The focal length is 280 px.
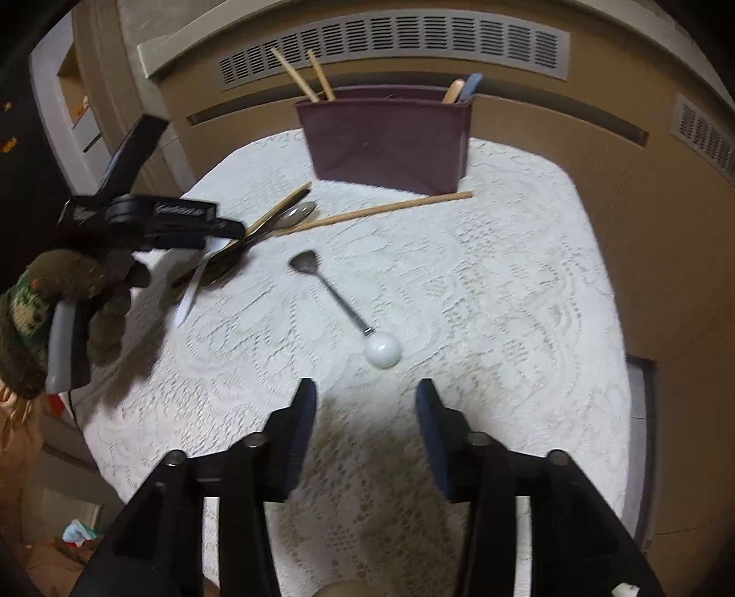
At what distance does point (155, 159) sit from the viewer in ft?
1.49

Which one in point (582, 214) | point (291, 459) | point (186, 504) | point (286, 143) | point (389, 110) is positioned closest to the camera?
point (186, 504)

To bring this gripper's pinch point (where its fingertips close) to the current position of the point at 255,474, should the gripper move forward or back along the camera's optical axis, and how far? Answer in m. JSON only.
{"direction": "back", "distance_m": 0.065}

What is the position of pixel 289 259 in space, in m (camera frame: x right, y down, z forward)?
(-0.067, -0.046, 0.239)

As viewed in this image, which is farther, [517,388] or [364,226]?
[364,226]

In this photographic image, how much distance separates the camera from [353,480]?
0.13 metres

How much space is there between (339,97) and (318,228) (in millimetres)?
192

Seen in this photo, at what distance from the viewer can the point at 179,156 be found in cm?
52.0

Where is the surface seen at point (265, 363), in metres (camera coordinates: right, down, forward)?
(-0.067, 0.034, 0.179)

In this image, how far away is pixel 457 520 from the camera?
0.11m

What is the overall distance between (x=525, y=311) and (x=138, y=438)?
0.31 metres

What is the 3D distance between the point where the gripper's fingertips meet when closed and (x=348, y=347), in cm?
5.3

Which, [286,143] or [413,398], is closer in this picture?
[413,398]

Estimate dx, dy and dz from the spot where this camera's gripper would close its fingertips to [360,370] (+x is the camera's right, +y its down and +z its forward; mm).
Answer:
(-4, -1, 40)

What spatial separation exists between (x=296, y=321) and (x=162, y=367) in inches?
4.88

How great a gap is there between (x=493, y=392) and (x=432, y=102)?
9.30 inches

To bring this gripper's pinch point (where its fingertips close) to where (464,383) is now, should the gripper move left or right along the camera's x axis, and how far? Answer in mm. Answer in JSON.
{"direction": "right", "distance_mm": 57}

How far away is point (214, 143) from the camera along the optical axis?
1.613ft

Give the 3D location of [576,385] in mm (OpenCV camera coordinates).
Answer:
(135, 47, 140)

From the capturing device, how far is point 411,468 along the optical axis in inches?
5.16

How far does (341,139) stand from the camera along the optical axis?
26.2cm

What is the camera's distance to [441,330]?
178 millimetres

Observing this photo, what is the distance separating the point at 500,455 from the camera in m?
0.07

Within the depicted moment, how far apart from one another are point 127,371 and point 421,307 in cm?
26.3

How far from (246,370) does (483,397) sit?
151mm

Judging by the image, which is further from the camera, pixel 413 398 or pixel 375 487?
pixel 413 398

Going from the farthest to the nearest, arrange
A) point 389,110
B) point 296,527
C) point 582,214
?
point 582,214 → point 389,110 → point 296,527
